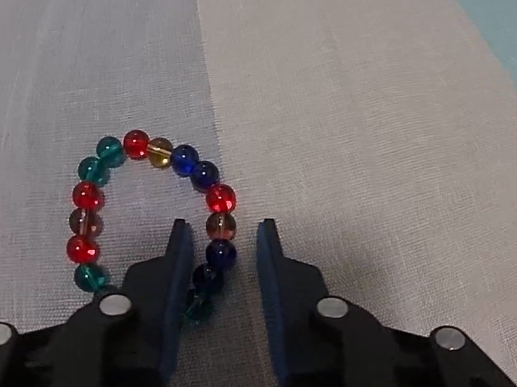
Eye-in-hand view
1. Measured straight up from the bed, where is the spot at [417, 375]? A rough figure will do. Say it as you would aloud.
Five centimetres
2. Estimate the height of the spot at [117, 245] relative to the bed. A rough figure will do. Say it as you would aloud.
Zero centimetres
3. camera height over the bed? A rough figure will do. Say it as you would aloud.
Twelve centimetres
